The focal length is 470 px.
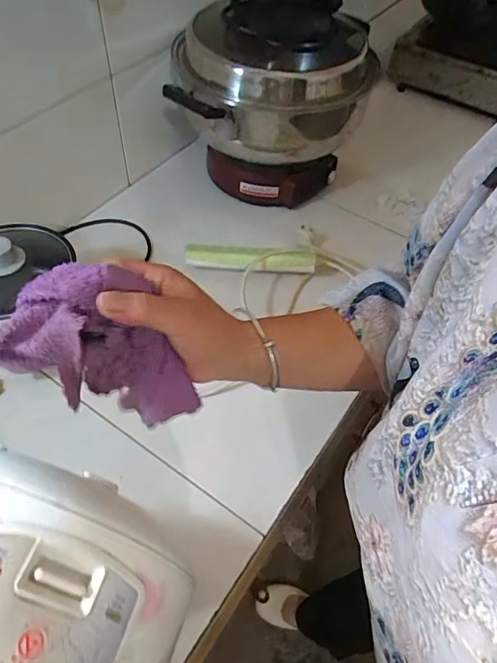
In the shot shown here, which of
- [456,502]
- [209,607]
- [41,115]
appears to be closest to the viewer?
[456,502]

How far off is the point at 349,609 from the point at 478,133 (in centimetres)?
108.9

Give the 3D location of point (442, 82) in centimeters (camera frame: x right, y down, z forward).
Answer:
(44.5, -57.0, 110.3)

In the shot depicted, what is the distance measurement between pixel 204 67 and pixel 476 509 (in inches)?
28.77

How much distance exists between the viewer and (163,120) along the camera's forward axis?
900mm

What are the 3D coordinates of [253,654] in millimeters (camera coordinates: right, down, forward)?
(12, 781, 1120)

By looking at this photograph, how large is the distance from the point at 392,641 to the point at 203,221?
741 mm

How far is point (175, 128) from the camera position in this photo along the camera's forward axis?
92.4 centimetres

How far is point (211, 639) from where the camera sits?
492 millimetres

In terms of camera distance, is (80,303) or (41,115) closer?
(80,303)

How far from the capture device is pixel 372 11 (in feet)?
4.598

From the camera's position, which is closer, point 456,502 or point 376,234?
point 456,502

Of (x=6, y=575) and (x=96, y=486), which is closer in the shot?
(x=6, y=575)

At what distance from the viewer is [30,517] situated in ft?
0.998

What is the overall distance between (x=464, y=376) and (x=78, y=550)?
0.872 ft

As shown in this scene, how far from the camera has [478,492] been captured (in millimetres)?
238

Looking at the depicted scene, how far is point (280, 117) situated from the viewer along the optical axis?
746mm

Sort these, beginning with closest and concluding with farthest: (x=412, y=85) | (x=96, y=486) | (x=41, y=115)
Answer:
(x=96, y=486) → (x=41, y=115) → (x=412, y=85)

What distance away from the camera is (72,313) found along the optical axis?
10.91 inches

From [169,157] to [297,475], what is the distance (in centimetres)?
69.6

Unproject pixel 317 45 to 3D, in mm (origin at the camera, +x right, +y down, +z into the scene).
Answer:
(115, -474, 798)

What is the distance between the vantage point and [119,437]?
0.582m

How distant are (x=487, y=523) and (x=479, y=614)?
0.042 metres
